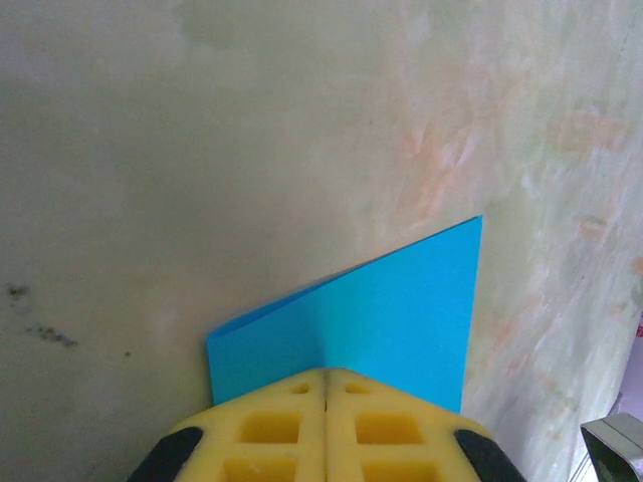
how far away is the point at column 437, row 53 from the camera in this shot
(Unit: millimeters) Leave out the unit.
94
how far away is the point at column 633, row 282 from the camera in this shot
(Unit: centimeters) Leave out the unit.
38.9
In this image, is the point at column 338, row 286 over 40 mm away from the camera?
Yes.
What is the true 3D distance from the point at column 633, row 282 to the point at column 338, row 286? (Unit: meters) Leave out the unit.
0.430
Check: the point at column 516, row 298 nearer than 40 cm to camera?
Yes.
